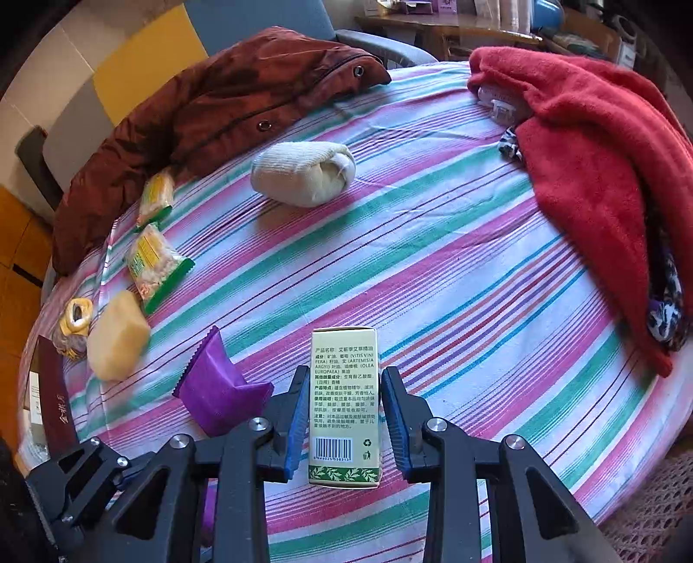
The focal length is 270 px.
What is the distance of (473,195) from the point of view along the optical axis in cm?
17.0

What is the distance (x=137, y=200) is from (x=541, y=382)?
18.98 inches

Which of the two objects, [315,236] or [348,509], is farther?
[315,236]

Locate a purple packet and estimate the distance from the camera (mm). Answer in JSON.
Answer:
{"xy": [216, 390], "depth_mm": 123}

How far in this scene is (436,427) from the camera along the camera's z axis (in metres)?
0.074

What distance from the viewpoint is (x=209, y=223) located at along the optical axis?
216 millimetres

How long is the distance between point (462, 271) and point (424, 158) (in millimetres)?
112

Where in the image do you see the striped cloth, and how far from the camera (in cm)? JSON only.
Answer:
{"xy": [455, 268], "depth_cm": 15.2}

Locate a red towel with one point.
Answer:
(597,164)

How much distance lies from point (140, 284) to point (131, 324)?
0.149ft

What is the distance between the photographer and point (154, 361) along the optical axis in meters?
0.171

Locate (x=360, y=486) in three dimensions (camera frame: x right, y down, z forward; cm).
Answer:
(0.6, 7.4, 8.9)

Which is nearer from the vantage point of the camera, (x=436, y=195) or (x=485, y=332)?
(x=485, y=332)

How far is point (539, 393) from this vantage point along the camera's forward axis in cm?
11.0

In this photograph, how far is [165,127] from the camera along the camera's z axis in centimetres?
23.3

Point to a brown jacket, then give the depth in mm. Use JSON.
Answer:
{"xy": [207, 117], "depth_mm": 224}

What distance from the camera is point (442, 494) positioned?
0.161ft

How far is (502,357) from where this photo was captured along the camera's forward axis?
12.4 centimetres

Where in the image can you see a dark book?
[51, 399]

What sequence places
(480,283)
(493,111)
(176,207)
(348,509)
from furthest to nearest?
(176,207) > (493,111) > (480,283) > (348,509)

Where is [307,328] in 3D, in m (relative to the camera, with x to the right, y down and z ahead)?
(-0.023, 0.015, 0.157)

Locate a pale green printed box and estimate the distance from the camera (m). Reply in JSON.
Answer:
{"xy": [345, 407], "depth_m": 0.103}

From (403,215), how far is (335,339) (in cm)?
10.6
